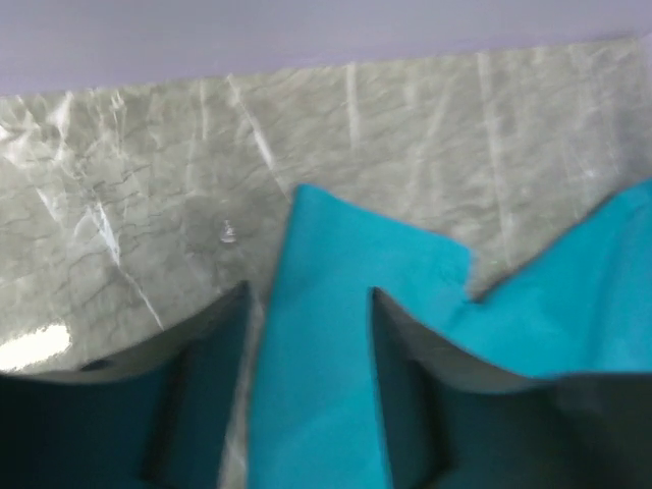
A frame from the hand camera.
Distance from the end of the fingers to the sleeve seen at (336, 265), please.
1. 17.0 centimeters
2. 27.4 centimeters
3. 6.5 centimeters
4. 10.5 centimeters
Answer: 4
